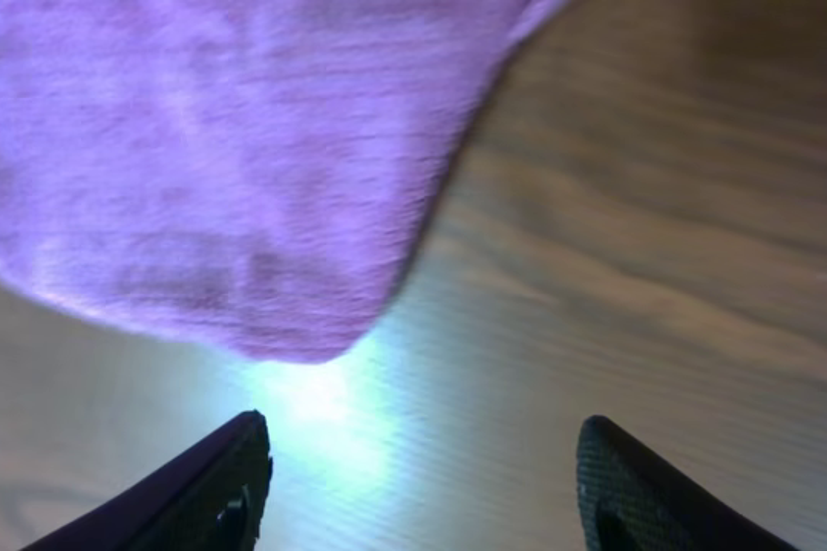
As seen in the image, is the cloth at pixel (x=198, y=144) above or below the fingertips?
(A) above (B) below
A
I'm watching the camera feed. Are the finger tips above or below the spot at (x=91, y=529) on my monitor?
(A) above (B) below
A
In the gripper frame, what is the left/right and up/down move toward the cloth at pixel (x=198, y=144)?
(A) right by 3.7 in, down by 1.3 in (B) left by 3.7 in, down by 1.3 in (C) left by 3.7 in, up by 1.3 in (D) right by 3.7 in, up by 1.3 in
C
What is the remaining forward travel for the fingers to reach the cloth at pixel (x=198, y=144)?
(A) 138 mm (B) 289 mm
A
